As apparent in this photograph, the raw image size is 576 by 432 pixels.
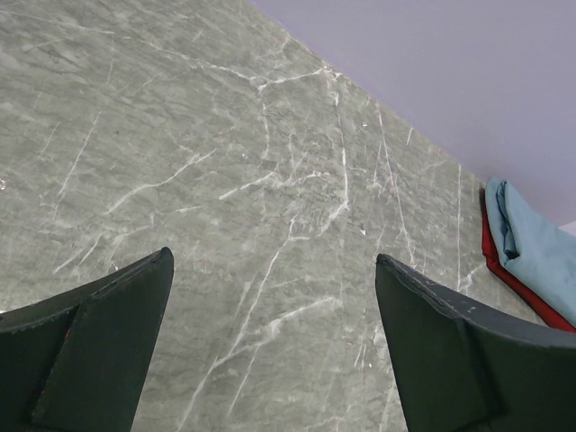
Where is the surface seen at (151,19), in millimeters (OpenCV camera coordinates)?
(-149, -219, 384)

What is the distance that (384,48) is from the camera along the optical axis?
1.788ft

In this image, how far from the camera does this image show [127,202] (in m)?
0.28

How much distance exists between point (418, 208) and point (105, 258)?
1.480ft

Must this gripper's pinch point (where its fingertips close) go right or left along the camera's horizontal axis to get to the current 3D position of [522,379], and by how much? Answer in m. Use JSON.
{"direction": "right", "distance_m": 0.044}

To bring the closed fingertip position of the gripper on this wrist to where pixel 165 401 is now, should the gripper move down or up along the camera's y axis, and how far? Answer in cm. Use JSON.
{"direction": "down", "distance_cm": 11.0}

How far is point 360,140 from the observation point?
20.88 inches

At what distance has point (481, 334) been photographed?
0.07 m

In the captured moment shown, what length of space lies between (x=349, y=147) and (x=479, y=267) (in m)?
0.31

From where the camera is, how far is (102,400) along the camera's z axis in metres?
0.09

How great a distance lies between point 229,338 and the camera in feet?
0.95

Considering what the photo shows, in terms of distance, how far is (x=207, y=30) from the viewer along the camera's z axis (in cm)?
43.1

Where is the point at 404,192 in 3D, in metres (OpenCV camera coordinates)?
(0.183, -0.041, 0.546)

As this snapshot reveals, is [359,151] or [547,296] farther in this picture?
[547,296]

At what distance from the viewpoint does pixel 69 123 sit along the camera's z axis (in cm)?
28.4

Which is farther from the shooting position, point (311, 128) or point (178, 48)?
point (311, 128)

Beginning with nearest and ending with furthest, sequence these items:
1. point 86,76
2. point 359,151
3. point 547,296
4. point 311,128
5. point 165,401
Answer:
point 165,401 → point 86,76 → point 311,128 → point 359,151 → point 547,296

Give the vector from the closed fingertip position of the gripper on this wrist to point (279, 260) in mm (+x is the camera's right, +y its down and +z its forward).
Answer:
(-1, 24, 202)

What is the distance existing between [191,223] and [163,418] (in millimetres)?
150

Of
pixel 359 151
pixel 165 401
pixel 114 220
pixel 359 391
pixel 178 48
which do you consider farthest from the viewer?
pixel 359 151

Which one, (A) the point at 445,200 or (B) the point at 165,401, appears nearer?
(B) the point at 165,401

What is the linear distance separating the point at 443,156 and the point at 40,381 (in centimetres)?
72.5

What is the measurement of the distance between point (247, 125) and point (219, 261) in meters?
0.17

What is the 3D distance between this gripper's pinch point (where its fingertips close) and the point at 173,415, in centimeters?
16.8

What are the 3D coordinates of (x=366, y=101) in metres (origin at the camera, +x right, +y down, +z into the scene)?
(0.135, -0.198, 0.593)

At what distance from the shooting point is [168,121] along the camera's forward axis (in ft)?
1.12

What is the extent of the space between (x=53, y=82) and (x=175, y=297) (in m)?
0.21
